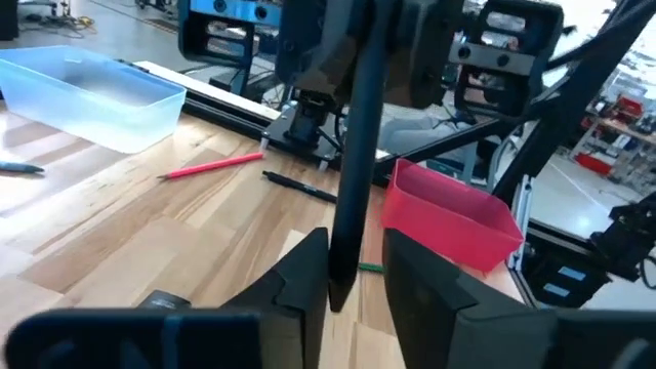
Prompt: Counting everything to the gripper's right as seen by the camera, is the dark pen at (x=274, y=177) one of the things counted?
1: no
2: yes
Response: 1

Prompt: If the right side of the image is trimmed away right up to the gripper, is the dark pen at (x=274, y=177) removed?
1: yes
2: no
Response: 2

